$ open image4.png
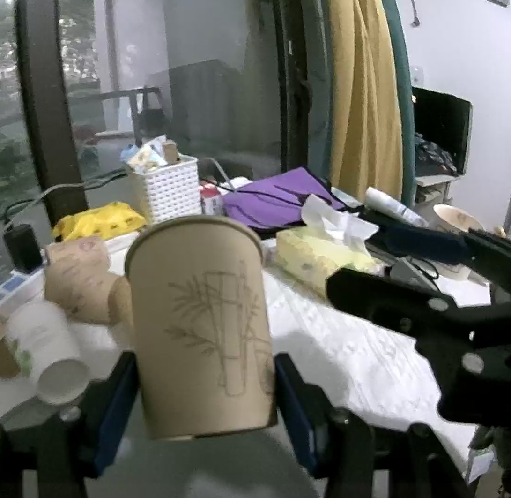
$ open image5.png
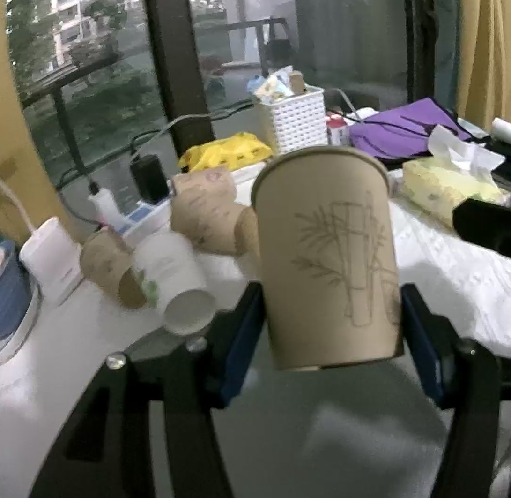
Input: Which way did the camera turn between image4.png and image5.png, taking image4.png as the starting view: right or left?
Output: left
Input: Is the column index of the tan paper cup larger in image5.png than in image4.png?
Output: yes
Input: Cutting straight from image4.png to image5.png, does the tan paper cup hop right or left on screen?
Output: right
